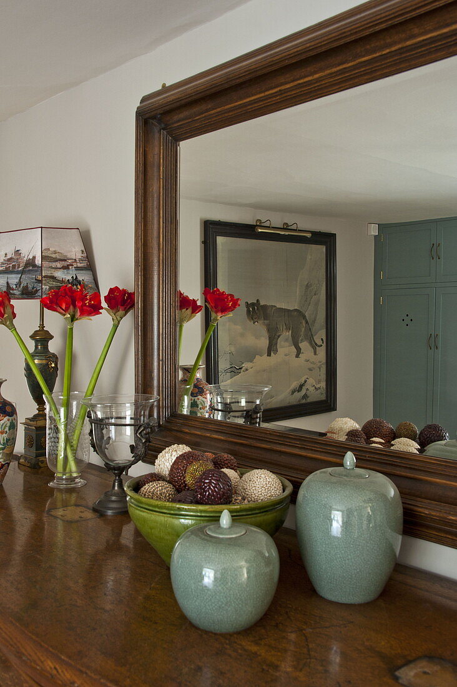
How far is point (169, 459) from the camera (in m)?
1.352
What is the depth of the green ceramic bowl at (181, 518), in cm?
116.7
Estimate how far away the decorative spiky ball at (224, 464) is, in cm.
135.4
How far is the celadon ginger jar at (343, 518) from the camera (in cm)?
105.7
